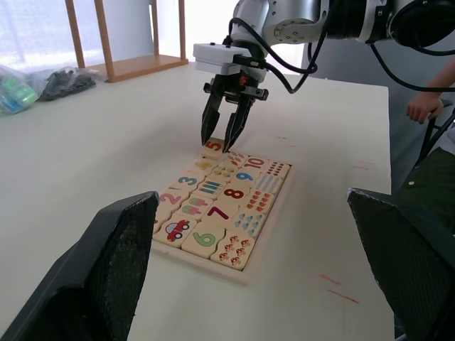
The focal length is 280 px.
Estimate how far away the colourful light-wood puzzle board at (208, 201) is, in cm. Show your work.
Real span: about 12.1 cm
Edges: (168, 186), (274, 227)
Span in pixels = sqrt((274 - 168)^2 + (227 - 186)^2) = 114 px
Distance = focal length * real span / span in pixels = 280 * 12.1 / 114 = 29.7 cm
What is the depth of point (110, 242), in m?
0.064
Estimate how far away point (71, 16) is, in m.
0.668
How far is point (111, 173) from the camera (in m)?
0.329
